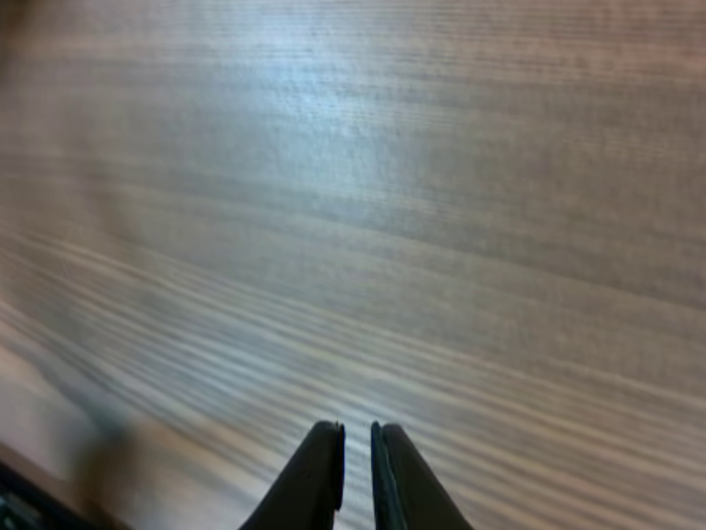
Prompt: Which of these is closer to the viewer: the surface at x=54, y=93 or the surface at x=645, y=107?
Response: the surface at x=645, y=107

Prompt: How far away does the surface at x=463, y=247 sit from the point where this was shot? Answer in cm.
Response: ~23.7 centimeters

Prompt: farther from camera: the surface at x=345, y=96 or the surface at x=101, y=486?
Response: the surface at x=101, y=486

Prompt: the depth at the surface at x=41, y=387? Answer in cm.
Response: ~41.2 centimeters

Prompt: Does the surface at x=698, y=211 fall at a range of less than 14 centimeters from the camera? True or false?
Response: false

